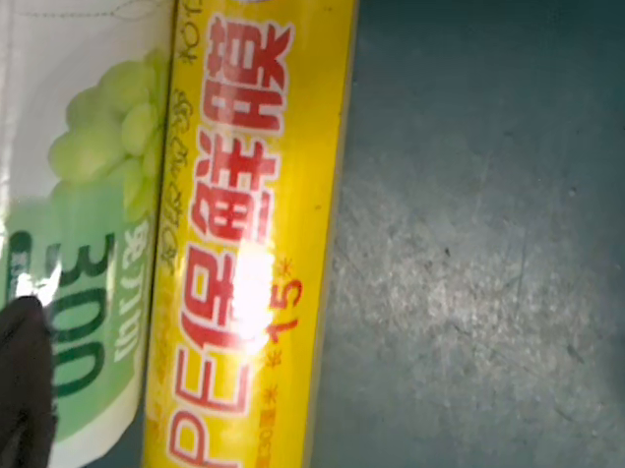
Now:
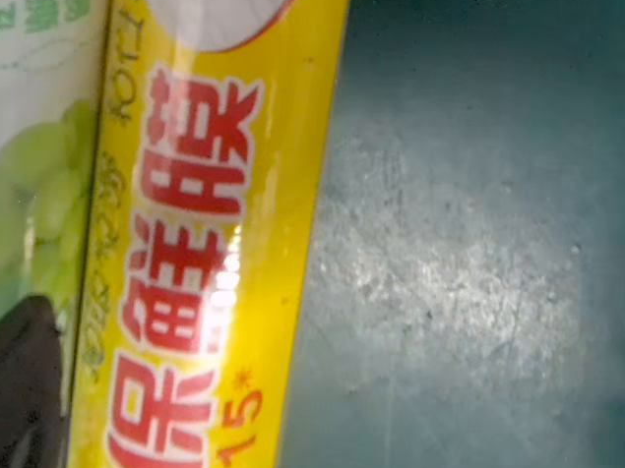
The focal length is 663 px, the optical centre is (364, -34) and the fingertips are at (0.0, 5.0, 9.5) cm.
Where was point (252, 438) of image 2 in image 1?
[295, 320]
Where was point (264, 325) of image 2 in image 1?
[301, 226]
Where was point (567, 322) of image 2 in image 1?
[568, 259]
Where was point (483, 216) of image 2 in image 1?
[489, 164]
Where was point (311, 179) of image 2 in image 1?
[336, 105]
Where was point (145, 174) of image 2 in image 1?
[206, 99]
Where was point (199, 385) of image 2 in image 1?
[252, 269]
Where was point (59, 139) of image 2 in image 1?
[143, 76]
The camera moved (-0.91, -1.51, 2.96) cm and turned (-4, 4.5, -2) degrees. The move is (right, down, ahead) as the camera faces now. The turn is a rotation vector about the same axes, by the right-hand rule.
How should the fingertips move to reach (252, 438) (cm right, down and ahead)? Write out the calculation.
Same point in image 1: (295, 320)
Lens distortion: small
With the camera's turn undone = (295, 320) rotated by (4, -4.5, 2) degrees = (234, 263)
Disparity in y = 263 - 438 = -175 px
Pixels from centre = 263 - (-34) = 297 px
Depth = (focal length · move down - pixels from centre · move ahead) / disparity = (663 · (-1.51) - 297 · 2.96) / (-175) = (-1001.13 - 879.12) / (-175) = -1880.25 / (-175) = 10.7 cm
Right of the camera ≈ -1.8 cm
Down from the camera ≈ 7.2 cm
Offset = (right, down, depth) - fingertips = (-1.8, 7.2, 10.7) - (0.0, 5.0, 9.5) = (-1.8, 2.2, 1.2) cm
Is that point where the fingertips would close? no
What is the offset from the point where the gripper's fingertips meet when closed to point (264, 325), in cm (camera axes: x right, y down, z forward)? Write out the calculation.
Same point in image 1: (301, 226)
Lens distortion: small
With the camera's turn undone = (301, 226) rotated by (4, -4.5, 2) degrees = (242, 173)
Disparity in y = 173 - 325 = -152 px
Pixels from centre = 173 - (-34) = 207 px
Depth = (focal length · move down - pixels from centre · move ahead) / disparity = (663 · (-1.51) - 207 · 2.96) / (-152) = (-1001.13 - 612.72) / (-152) = -1613.85 / (-152) = 10.6 cm
Right of the camera ≈ -1.6 cm
Down from the camera ≈ 5.4 cm
Offset = (right, down, depth) - fingertips = (-1.6, 5.4, 10.6) - (0.0, 5.0, 9.5) = (-1.6, 0.4, 1.1) cm
Is that point where the fingertips would close? maybe
